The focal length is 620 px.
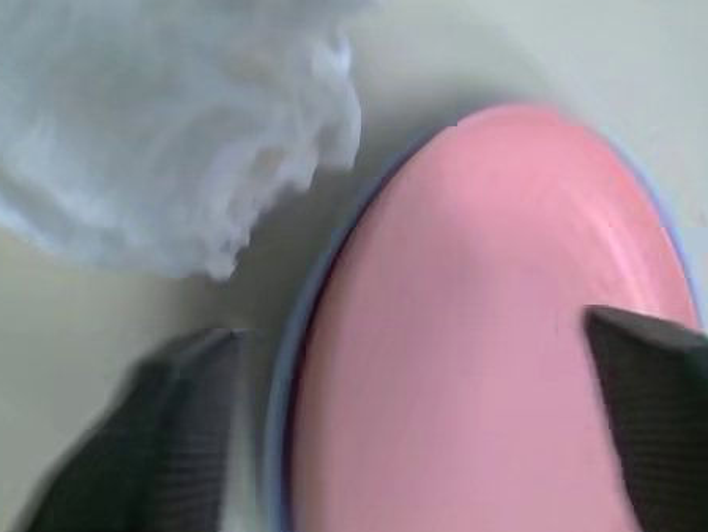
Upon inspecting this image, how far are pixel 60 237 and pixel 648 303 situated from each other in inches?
8.14

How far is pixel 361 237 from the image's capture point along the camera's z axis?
0.150 metres

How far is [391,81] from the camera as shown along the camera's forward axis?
0.190m

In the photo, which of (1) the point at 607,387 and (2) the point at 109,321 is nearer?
(1) the point at 607,387

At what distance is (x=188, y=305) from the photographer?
0.452 feet

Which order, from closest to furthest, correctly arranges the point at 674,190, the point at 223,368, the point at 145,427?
the point at 145,427, the point at 223,368, the point at 674,190

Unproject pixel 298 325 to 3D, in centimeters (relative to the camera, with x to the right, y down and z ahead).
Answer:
(-1.2, 1.3, 13.4)

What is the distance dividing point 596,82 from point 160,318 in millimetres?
220

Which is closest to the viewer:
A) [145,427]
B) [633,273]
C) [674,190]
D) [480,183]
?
[145,427]

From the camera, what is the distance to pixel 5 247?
12.3 cm

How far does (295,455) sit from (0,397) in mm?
61

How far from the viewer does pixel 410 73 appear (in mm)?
197

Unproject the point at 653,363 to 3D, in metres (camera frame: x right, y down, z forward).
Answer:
(0.039, 0.013, 0.081)

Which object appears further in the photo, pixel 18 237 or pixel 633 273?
pixel 633 273

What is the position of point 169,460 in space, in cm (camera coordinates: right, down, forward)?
(-2.0, 2.1, 6.5)

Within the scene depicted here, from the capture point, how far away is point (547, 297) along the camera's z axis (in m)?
0.221

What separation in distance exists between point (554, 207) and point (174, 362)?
17.3cm

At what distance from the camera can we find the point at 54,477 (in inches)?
2.44

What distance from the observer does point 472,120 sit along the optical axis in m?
0.171

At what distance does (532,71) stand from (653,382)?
0.188 m

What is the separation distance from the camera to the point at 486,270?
0.198 meters

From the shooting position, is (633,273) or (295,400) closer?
(295,400)

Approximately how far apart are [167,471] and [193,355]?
0.019 metres
